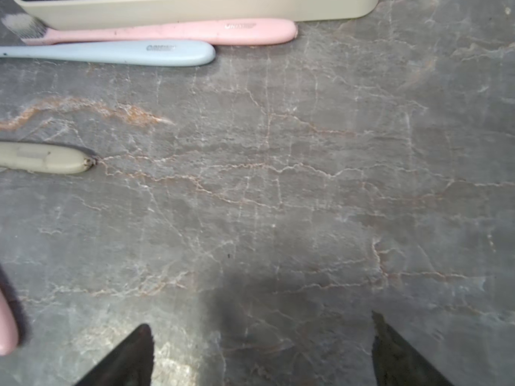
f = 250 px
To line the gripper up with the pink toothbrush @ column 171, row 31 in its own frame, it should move 2 inches left and 4 inches up.
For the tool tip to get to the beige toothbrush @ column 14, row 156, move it 6 inches left, 2 inches up and 3 inches forward.
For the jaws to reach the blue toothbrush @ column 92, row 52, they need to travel 4 inches left, 4 inches up and 5 inches forward.
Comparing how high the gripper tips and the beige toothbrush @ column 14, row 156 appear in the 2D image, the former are lower.
